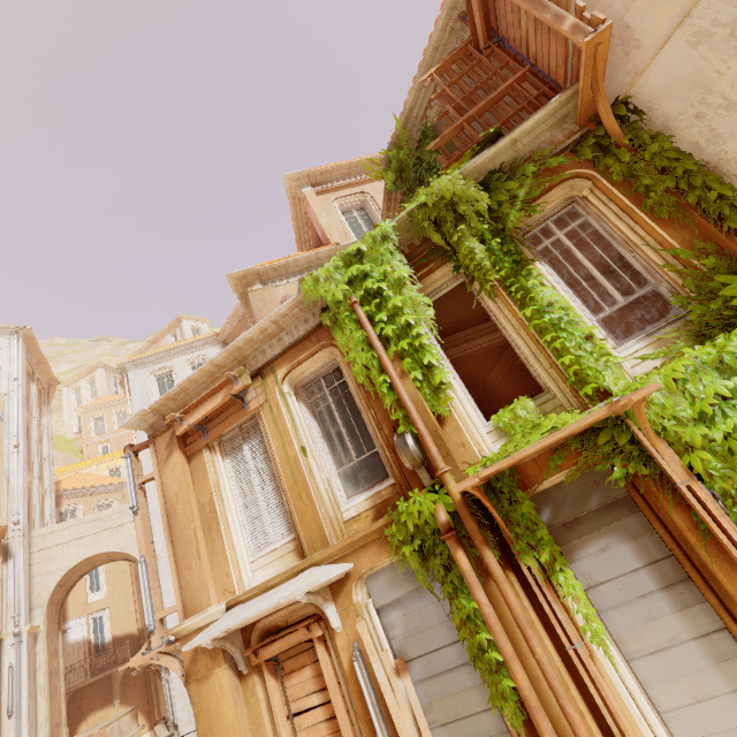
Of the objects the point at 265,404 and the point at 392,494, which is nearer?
the point at 392,494

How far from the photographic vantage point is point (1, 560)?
52.9 ft

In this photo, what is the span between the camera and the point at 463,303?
9.33 meters

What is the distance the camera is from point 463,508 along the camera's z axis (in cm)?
506

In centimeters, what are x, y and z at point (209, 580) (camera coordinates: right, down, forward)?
(-308, 410, 711)

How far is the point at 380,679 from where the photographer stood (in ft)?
17.9

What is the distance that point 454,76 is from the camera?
765cm

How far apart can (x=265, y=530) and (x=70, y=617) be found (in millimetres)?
26914

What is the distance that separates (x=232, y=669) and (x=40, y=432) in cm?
2495

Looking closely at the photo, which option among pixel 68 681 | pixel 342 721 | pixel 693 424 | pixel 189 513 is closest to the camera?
pixel 693 424

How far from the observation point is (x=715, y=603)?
14.1 feet

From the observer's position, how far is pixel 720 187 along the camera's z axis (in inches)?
194

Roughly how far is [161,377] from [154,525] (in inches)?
367

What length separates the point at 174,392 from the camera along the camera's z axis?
27.0ft

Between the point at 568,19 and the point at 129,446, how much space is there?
1150cm

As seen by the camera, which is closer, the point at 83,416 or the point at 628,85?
the point at 628,85

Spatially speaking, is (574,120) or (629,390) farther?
(574,120)

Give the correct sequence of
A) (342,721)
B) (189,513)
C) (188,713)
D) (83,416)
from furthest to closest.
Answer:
(83,416)
(188,713)
(189,513)
(342,721)

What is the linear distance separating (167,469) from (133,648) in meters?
26.2

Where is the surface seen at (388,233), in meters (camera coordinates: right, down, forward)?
(0.37, -2.46, 6.71)

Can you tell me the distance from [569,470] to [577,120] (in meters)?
5.65

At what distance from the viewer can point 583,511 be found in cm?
507

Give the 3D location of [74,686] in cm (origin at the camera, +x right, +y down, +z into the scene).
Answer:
(-1658, 1794, 2077)
